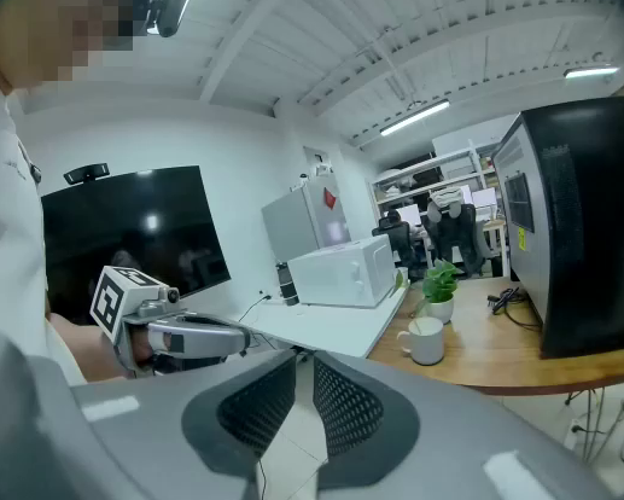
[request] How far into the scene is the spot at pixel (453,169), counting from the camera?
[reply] 3219 mm
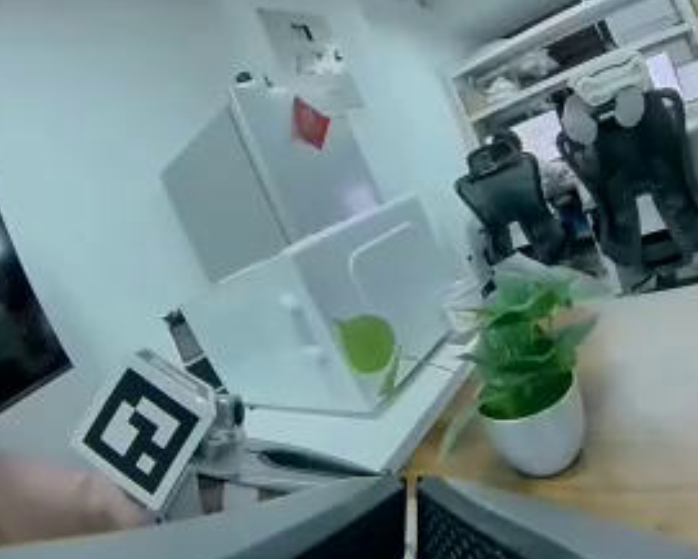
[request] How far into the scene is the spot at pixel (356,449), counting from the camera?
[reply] 473 mm
